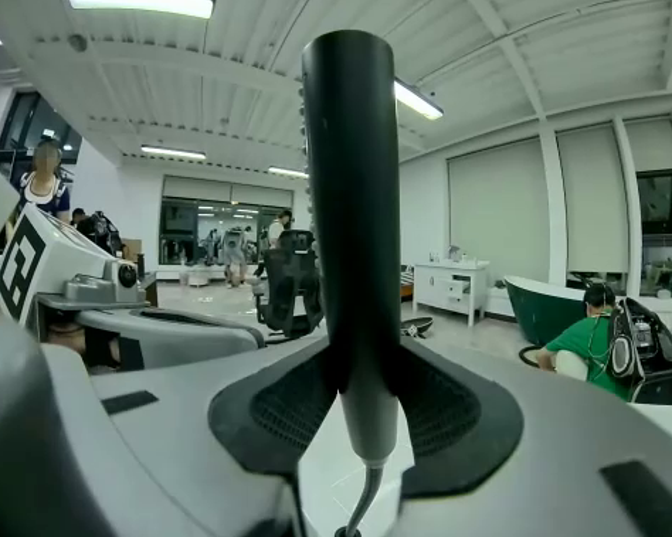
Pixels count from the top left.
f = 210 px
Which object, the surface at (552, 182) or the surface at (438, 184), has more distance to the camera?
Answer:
the surface at (438, 184)
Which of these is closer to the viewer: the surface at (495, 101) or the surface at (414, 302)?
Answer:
the surface at (495, 101)
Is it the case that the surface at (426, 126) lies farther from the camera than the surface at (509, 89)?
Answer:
yes
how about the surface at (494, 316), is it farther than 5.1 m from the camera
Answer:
no
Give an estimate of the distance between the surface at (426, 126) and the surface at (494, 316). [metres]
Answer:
3.07 m
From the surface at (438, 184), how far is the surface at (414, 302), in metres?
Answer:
2.03 m
